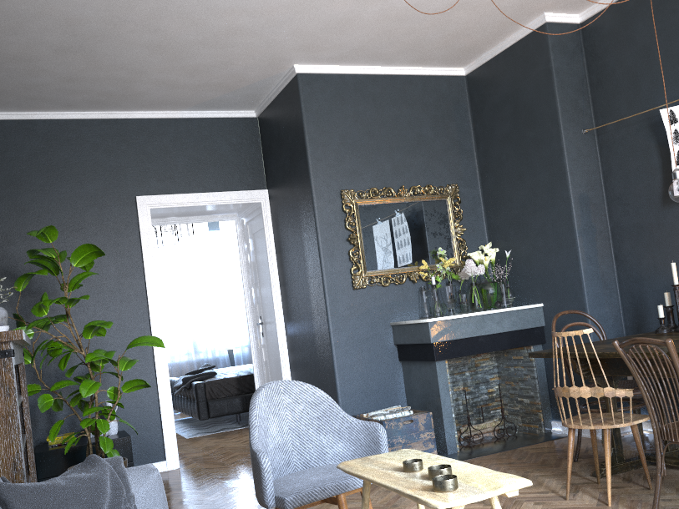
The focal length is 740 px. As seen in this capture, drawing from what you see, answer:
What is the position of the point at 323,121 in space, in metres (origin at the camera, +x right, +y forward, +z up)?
(-0.12, 5.73, 1.02)

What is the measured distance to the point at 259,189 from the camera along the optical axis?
6.67m

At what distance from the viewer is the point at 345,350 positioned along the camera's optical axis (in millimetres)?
5558

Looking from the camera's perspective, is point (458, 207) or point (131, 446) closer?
point (131, 446)

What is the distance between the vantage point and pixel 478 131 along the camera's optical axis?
20.2ft

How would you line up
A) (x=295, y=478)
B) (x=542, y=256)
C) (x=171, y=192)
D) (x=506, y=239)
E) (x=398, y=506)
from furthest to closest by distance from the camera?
(x=171, y=192) → (x=506, y=239) → (x=542, y=256) → (x=398, y=506) → (x=295, y=478)

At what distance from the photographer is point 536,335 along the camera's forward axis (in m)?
5.51

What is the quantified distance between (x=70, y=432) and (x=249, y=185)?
8.30 ft

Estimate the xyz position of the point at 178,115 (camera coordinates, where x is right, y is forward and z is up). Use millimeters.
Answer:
(-1387, 6476, 1196)

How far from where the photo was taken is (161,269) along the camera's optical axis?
10721 mm

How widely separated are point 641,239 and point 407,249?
68.9 inches

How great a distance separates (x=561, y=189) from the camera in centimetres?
524

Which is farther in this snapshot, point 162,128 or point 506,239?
point 162,128

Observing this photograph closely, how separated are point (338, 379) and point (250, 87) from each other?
246 centimetres

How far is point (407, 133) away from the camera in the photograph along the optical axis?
19.7 feet

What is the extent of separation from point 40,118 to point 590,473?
4878 mm

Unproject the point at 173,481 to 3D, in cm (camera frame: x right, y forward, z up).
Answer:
(-125, 556, -171)

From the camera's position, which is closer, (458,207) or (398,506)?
(398,506)

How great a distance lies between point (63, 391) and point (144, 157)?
2.03 meters

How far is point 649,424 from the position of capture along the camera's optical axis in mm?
4984

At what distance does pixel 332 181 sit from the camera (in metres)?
5.70

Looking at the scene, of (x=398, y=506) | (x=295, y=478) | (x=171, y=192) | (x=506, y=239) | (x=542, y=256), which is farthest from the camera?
(x=171, y=192)

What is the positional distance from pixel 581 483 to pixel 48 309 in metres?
3.42
